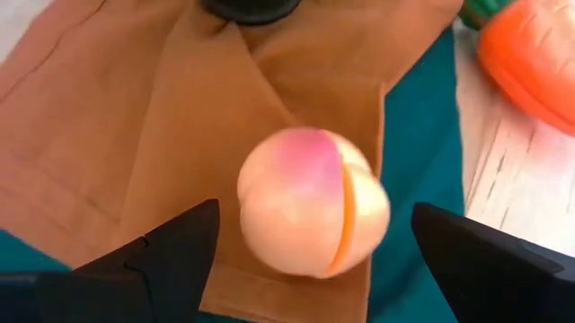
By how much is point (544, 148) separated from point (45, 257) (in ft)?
0.777

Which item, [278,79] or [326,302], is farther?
[278,79]

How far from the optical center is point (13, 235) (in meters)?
0.124

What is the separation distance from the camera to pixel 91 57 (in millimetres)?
153

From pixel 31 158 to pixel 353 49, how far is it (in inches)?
6.54

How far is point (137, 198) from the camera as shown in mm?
113

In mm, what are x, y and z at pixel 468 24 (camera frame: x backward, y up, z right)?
(-159, 77, 101)

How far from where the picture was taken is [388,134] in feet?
0.471

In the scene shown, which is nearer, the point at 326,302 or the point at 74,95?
the point at 326,302

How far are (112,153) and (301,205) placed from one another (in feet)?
0.320

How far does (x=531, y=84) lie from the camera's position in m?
0.132

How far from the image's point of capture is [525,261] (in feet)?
0.211

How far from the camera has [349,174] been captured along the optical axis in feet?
0.300

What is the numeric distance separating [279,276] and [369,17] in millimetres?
146

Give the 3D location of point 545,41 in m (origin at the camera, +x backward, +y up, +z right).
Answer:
(-0.129, 0.055, 0.116)

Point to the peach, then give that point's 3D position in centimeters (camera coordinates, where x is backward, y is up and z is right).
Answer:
(314, 204), at (-8.6, -1.2, 0.8)

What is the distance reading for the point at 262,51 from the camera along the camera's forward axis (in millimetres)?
151

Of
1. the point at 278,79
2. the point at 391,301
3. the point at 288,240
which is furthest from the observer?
the point at 278,79
